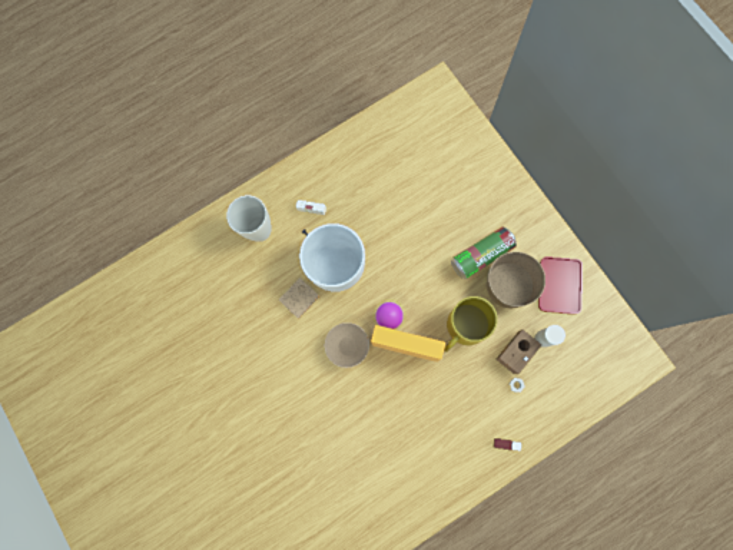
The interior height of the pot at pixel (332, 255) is 107 millimetres.
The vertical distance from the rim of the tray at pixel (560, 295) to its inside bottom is 10 millimetres.
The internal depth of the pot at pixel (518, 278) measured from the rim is 69 millimetres.
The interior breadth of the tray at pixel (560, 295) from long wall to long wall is 79 millimetres.
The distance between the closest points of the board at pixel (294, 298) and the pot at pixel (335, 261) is 16 millimetres.
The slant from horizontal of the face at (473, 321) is 0 degrees.
